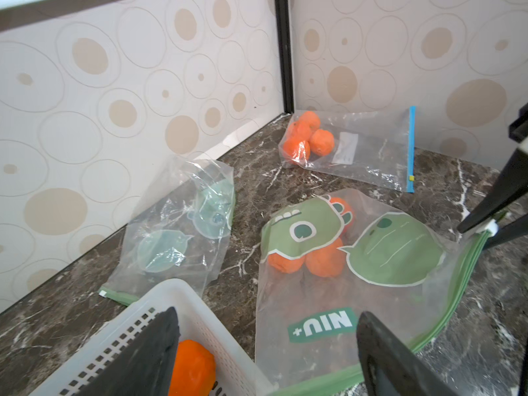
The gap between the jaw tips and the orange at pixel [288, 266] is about 26.9 centimeters.
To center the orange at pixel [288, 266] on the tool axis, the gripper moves 3.8 centimeters right and 16.6 centimeters down.
